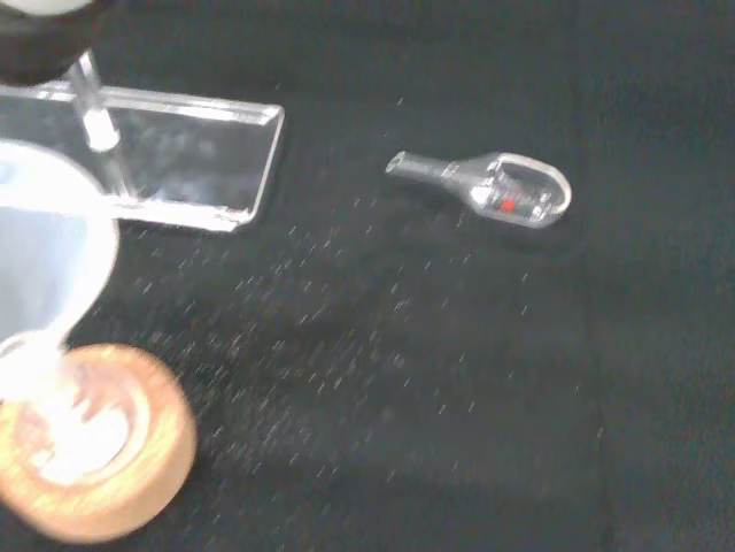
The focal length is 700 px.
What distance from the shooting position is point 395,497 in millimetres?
312

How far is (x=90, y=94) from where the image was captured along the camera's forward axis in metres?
0.401

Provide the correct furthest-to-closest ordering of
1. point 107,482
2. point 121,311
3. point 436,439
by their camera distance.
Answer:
point 121,311 > point 436,439 > point 107,482

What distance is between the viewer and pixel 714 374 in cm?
35.5

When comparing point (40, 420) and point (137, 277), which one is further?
point (137, 277)

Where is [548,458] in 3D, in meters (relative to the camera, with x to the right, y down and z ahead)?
(0.082, 0.084, 0.326)

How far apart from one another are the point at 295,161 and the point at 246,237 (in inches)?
2.57

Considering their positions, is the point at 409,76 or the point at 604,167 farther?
the point at 409,76

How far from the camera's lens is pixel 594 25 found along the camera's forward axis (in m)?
0.523

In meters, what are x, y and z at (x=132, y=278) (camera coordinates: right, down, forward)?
(-0.127, 0.001, 0.375)

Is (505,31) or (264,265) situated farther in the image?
(505,31)

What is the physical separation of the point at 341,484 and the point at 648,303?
7.52 inches

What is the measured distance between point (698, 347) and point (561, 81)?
0.213m

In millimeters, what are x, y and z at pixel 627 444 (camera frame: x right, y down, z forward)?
(120, 78, 331)

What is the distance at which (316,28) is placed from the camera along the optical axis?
509 mm

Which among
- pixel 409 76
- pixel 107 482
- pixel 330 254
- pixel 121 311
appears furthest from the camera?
pixel 409 76

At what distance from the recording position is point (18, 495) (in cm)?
27.7

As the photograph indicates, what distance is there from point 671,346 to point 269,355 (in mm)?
205

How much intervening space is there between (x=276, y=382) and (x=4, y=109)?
26.2 centimetres

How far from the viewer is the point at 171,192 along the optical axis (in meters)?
0.410

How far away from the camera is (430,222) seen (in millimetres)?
406

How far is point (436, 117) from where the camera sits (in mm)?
459

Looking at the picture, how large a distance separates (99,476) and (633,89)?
40.7 centimetres
